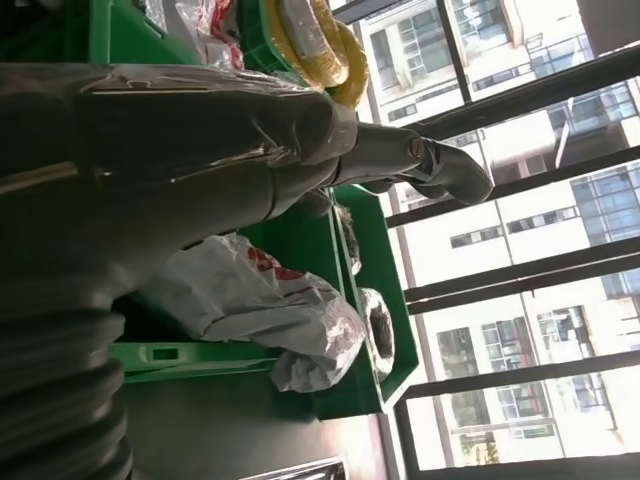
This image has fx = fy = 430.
1. Quick one: the surface at (379, 272) or the surface at (365, 406), which is farther out from the camera?
the surface at (379, 272)
2. Can you tell me which is farther away, the surface at (302, 344) or the surface at (267, 231)?
the surface at (267, 231)
3. What's the depth of the surface at (283, 227) in this frame, in millimeters?
655 mm
4. Guess how far the surface at (395, 296) is from the lens. I need it in millimeters.
837 mm
5. Report the depth value at the surface at (343, 399). I need it in millimeters.
627 mm
6. How far does the surface at (267, 231) sit from the surface at (395, 296), in millimeters?
311 mm
7. Between the surface at (343, 399) and the surface at (379, 272), what's the distance, in millimeters?
288 mm
